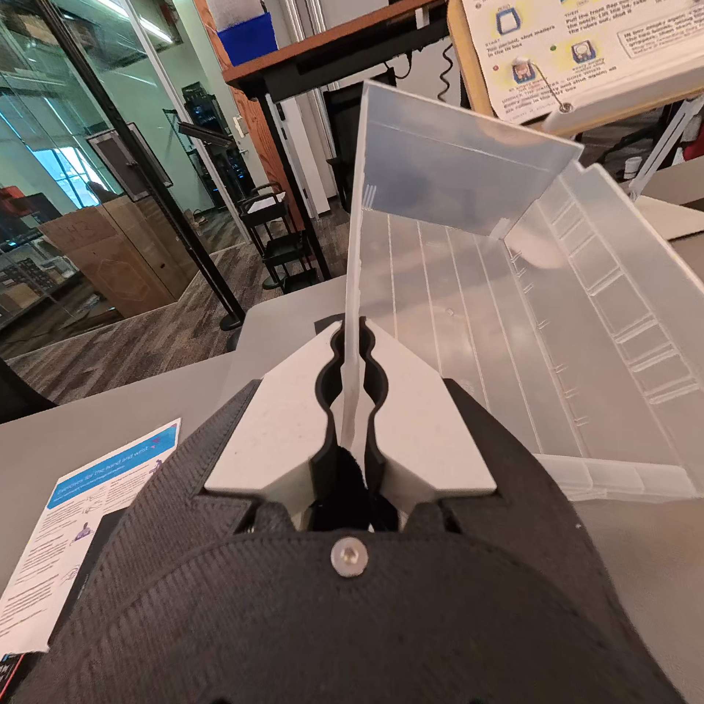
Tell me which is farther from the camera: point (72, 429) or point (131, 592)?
point (72, 429)

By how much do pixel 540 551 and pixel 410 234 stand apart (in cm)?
31.4

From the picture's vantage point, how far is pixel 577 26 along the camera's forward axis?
337 millimetres

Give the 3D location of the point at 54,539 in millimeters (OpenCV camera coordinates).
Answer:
(-413, 261, 410)

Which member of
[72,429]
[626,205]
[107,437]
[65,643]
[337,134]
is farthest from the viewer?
[337,134]

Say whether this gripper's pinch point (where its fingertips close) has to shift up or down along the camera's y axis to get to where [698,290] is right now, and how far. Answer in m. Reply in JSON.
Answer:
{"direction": "up", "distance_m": 0.020}

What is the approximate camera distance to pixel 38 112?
3240 mm

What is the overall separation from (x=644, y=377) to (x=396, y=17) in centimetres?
165.1

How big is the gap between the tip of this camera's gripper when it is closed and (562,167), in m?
0.278

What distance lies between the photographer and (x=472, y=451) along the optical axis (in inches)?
2.80

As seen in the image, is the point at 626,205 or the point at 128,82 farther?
the point at 128,82

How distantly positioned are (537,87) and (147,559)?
0.509 meters

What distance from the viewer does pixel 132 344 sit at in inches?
99.52

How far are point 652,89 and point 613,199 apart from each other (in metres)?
0.220

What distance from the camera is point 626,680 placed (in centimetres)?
3.9

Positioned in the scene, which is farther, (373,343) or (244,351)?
(244,351)

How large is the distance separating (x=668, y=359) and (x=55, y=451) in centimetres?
86.8

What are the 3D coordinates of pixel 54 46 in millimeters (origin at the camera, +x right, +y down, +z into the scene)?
(-2965, -3045, 2943)

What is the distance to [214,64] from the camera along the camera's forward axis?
2.831m

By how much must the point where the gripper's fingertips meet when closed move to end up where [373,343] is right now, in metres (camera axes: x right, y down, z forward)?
(0.008, 0.012, -0.038)

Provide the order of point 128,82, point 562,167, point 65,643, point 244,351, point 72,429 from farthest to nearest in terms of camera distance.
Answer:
point 128,82, point 72,429, point 244,351, point 562,167, point 65,643

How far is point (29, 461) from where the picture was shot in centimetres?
56.2

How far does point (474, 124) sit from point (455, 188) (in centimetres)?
5.6

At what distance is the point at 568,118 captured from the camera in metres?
0.325

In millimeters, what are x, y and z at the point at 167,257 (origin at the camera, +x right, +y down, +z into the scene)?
(-1894, -963, 3024)

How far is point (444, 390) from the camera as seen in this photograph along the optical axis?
0.295ft

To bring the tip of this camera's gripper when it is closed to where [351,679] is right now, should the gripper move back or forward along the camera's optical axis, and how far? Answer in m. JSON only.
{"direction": "back", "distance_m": 0.114}
